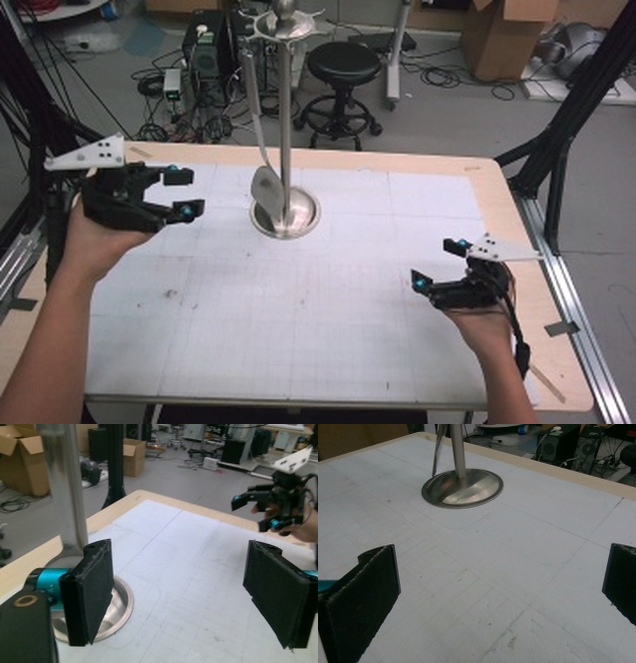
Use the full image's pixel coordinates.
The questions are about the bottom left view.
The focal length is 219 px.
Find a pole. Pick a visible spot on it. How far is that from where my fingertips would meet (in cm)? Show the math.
Where the fingertips would meet: at (176, 558), depth ≈ 11.4 cm
Pole: at (62, 488), depth ≈ 24.4 cm
Forward = object depth - fingertip depth = 24.4 - 11.4 = 13.0 cm
Right of the fingertips ≈ -11.7 cm
Down from the fingertips ≈ -7.0 cm
Distance = sqrt(forward^2 + right^2 + down^2) = sqrt(13.0^2 + (-11.7)^2 + (-7.0)^2) = 18.8 cm
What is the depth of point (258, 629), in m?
0.36
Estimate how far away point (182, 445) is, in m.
4.47
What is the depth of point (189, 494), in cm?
251.2
